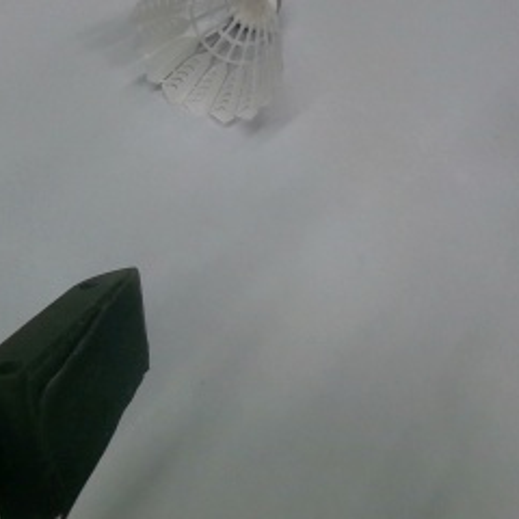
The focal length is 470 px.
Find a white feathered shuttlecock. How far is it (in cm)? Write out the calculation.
Location: (213, 37)
Edge pixels: (148, 62), (280, 62)
Size in pixels = 280 - 148 = 132 px
Physical size: about 6.3 cm
Depth = focal length * physical size / size in pixels = 470 * 6.3 / 132 = 22.4 cm
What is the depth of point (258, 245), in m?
0.192
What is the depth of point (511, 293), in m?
0.217
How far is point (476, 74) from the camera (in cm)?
26.8
